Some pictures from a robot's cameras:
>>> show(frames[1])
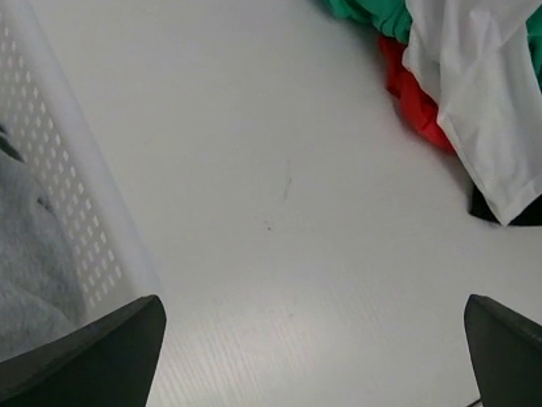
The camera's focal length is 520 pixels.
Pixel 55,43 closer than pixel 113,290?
No
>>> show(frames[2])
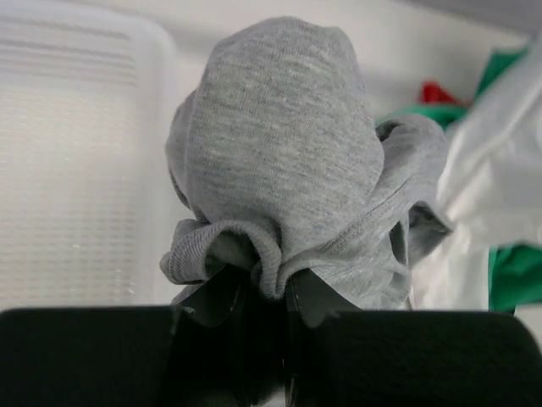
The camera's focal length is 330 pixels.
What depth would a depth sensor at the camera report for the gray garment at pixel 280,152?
Approx. 10.3 cm
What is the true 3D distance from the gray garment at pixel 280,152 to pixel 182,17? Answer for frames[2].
Approx. 46.9 cm
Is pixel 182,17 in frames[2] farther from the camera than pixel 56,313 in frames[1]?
Yes
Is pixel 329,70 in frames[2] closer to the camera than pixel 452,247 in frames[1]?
Yes
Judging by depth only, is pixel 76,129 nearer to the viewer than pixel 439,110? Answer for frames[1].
Yes
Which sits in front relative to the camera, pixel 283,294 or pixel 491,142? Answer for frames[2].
Pixel 283,294
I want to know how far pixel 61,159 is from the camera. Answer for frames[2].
Approx. 39.7 cm
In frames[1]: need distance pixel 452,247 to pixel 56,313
Approx. 34.5 cm
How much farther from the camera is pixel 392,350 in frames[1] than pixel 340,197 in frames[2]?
30.8 cm
